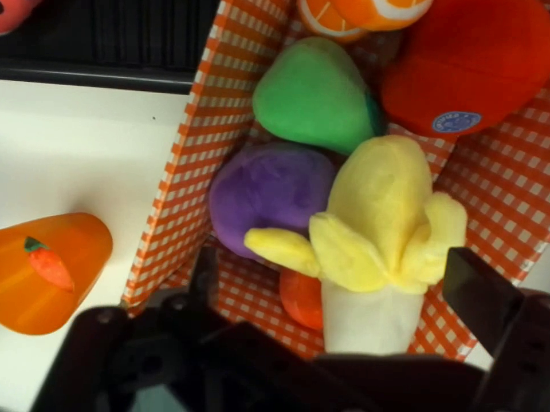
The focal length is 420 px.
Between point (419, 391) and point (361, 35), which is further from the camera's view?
point (361, 35)

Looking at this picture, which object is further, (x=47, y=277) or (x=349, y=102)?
(x=47, y=277)

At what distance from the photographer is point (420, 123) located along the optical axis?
0.226 metres

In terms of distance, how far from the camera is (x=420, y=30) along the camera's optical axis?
0.205 m

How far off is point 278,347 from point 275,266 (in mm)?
218

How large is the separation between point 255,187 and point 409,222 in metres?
0.088

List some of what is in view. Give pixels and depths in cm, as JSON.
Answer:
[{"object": "red plushie", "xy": [475, 63], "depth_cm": 19.4}, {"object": "purple plushie", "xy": [269, 197], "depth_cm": 24.2}, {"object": "peeled banana plushie", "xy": [384, 206], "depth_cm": 20.4}, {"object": "green plushie", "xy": [315, 103], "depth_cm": 22.4}]

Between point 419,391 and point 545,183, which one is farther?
point 545,183

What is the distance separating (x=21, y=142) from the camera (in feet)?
1.072

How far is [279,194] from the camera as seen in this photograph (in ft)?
0.790

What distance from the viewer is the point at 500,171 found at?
0.236 m

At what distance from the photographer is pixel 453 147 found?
0.933 ft

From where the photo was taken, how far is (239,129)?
0.273m

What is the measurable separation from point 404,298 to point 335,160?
9.7 cm

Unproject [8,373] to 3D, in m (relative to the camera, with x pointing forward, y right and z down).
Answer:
(0.404, -0.267, 0.168)

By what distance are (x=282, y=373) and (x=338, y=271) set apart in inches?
4.94

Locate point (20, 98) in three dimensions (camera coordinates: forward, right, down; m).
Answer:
(0.316, -0.199, -0.084)

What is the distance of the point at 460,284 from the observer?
0.491ft
